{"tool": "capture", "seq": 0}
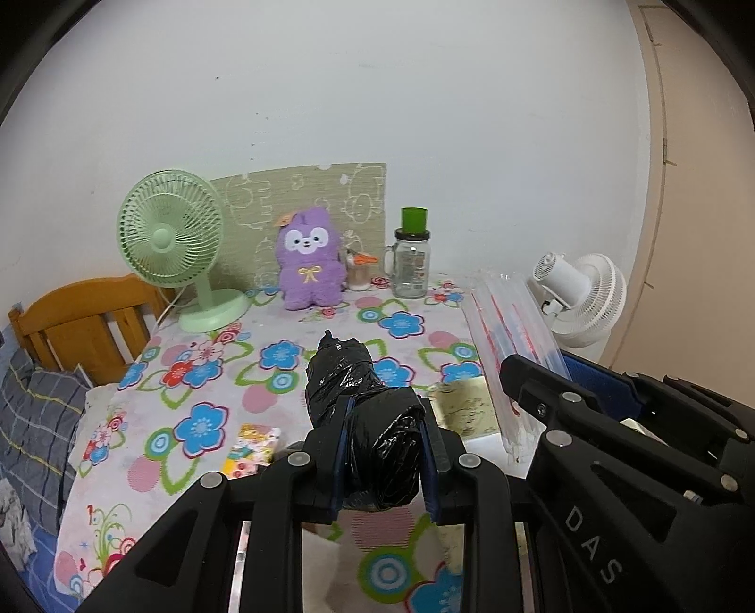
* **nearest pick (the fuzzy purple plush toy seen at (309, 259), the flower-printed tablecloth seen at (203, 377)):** The flower-printed tablecloth.
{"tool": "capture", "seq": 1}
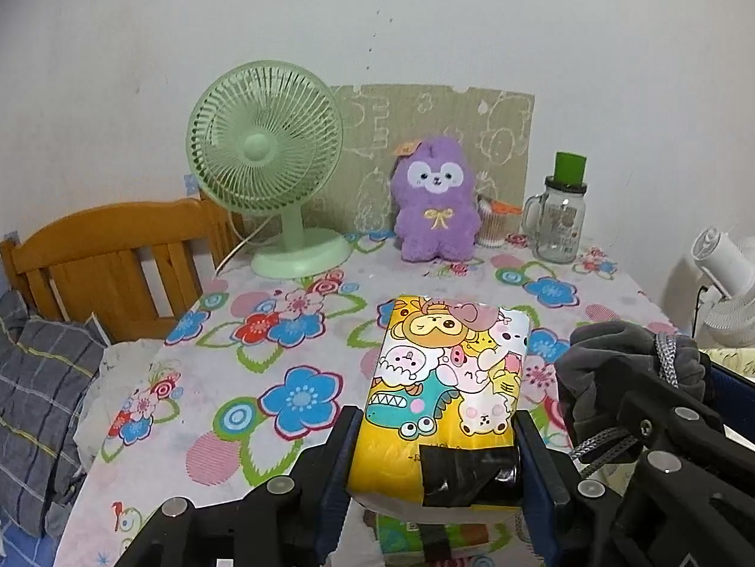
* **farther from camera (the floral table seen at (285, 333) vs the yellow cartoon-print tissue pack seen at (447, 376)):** The floral table.
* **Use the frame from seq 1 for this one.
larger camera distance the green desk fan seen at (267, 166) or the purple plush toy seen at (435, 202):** The purple plush toy.
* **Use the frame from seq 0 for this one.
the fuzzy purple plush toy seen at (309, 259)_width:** 133 millimetres.
